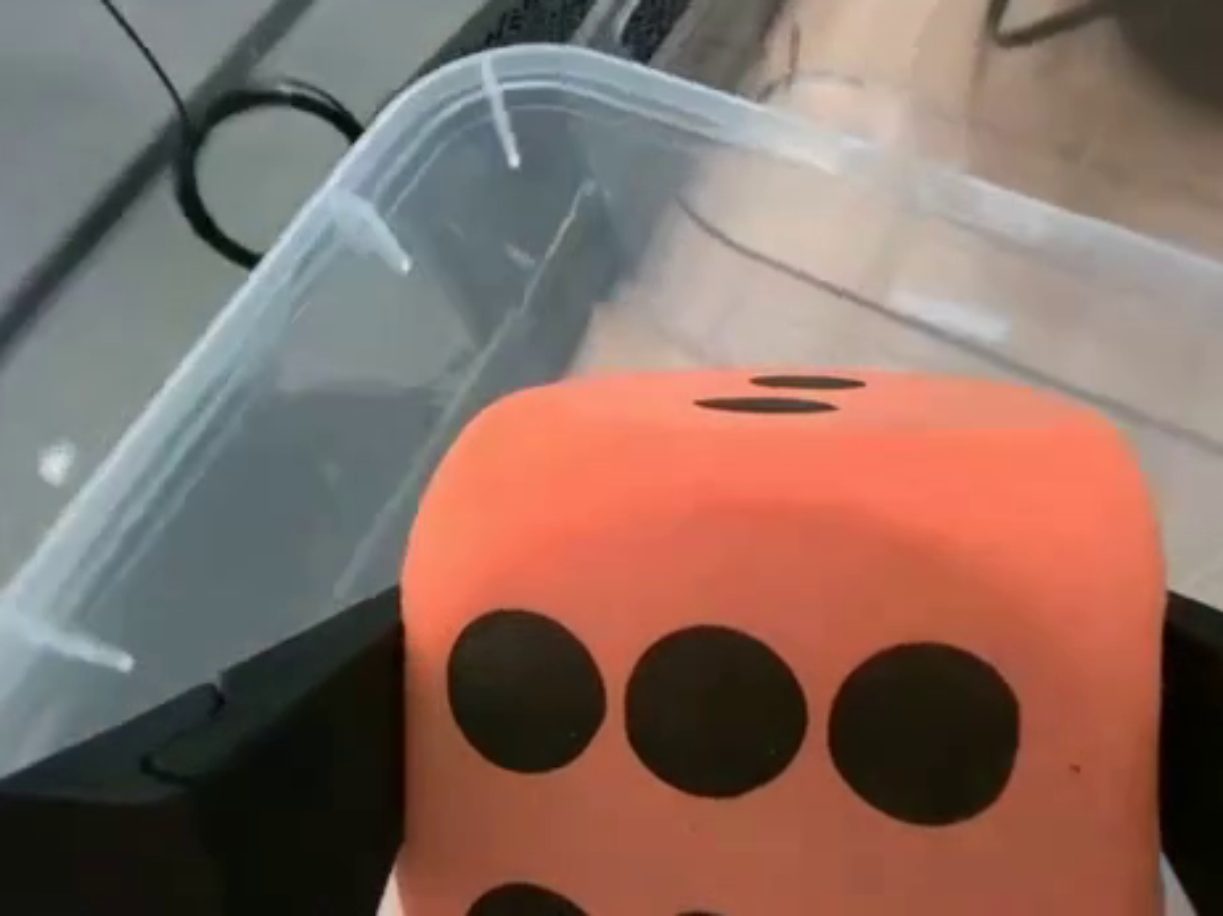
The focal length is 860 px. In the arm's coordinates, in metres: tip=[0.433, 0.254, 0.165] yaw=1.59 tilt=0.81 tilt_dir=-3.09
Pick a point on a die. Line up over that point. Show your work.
Die: at (782, 636)
Going straight down, the gripper lands at: (758, 597)
Offset right in the image ≈ 0.001 m
Offset up in the image ≈ -0.012 m
Image right, in the arm's axes = (cos(yaw), sin(yaw)) = (cos(1.59), sin(1.59)) = (-0.019, 1.000)
Image up, in the arm's axes = (-sin(yaw), cos(yaw)) = (-1.000, -0.019)
Move = offset right × image right + offset up × image up = 0.001 × (-0.019, 1.000) + (-0.012) × (-1.000, -0.019) = (0.012, 0.001) m
New position = tip + move = (0.433, 0.254) + (0.012, 0.001) = (0.445, 0.255) m
Length of the move = √(0.012² + 0.001²) = 0.012 m
Lined up to begin with (within 0.02 m)? 0.012 < 0.02, so yes
